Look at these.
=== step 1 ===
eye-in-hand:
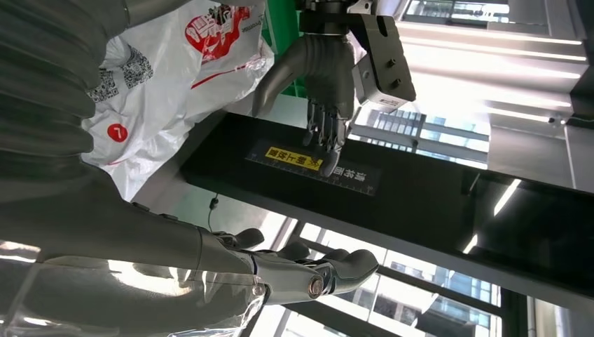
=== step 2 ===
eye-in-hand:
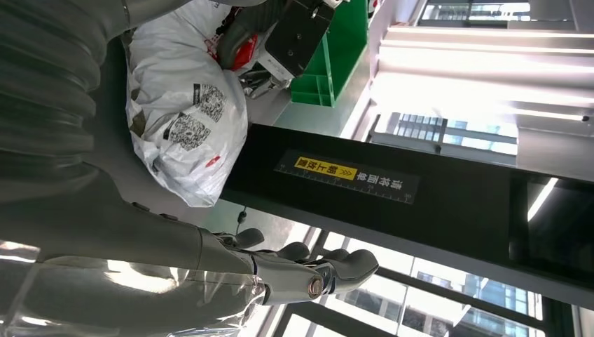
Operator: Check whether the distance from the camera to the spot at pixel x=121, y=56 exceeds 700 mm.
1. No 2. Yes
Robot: 1
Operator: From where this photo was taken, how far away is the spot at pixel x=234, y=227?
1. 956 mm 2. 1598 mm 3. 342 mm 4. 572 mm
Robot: 4
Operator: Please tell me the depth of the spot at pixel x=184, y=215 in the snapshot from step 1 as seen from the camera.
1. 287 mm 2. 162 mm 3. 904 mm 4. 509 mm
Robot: 4
